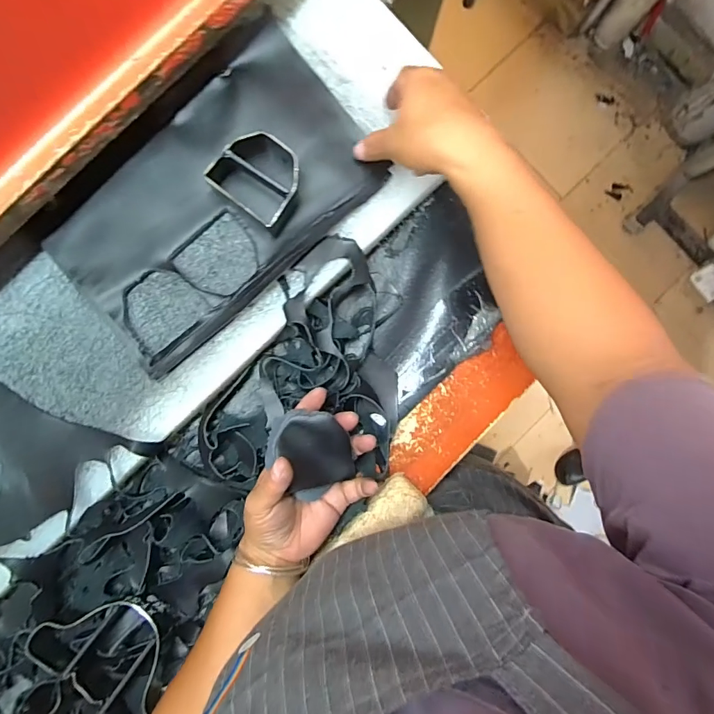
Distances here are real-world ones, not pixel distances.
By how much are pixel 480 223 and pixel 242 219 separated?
21.8 cm

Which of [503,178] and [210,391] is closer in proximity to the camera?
[503,178]

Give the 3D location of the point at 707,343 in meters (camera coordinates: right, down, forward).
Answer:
(1.208, -0.047, 1.441)

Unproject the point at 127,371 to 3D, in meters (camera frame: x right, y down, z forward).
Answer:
(-0.215, 0.014, 0.391)

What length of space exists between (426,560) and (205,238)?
1.092 feet

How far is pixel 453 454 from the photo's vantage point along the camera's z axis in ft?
1.405

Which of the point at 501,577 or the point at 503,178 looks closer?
the point at 501,577

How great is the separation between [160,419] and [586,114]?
174.8cm

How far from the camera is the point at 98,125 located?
331 millimetres

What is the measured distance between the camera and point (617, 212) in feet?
4.919

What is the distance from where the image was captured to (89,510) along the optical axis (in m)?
0.382

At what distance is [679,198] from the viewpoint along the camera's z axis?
1.510 metres

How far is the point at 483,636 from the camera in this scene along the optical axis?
0.198 m

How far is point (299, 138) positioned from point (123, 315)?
0.775 feet

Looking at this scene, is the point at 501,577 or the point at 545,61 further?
the point at 545,61

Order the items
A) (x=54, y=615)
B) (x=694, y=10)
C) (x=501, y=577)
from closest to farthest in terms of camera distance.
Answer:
1. (x=501, y=577)
2. (x=54, y=615)
3. (x=694, y=10)

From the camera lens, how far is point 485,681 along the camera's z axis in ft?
0.595

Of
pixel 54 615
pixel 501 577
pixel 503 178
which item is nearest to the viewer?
pixel 501 577

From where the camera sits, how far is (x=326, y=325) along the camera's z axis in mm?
405

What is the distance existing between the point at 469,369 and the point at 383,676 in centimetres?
29.0

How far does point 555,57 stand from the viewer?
152.1 centimetres

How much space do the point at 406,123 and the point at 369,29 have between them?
168 mm

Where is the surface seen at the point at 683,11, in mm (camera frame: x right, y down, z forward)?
(1050, -1110, 1342)
